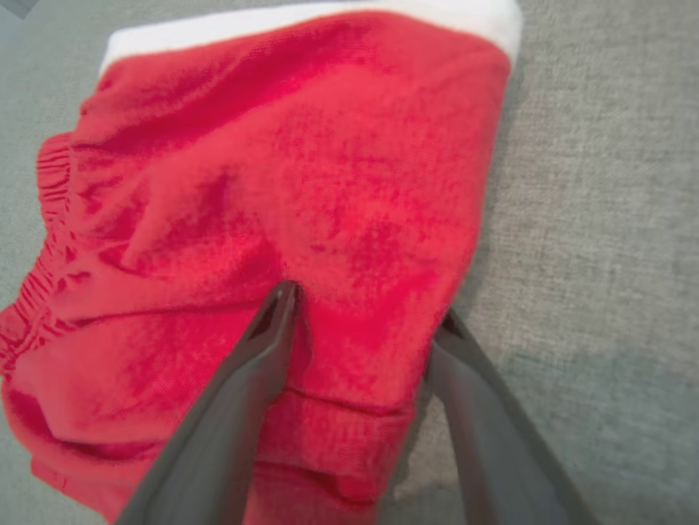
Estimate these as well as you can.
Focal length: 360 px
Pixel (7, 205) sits 224 millimetres from the camera.
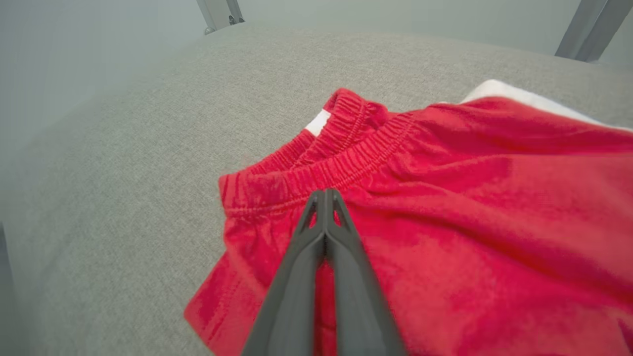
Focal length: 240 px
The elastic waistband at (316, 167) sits 136 millimetres from the camera.
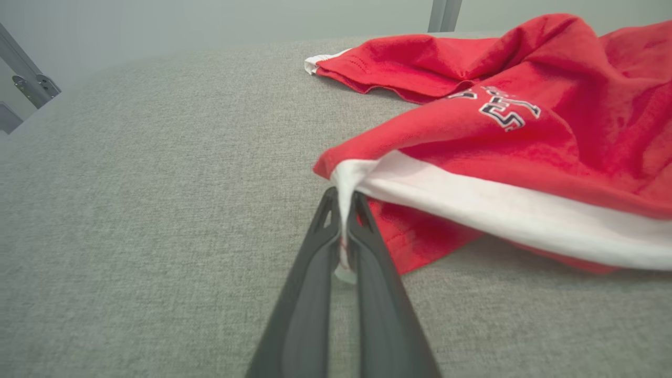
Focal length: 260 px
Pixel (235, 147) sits 165 millimetres from the camera.
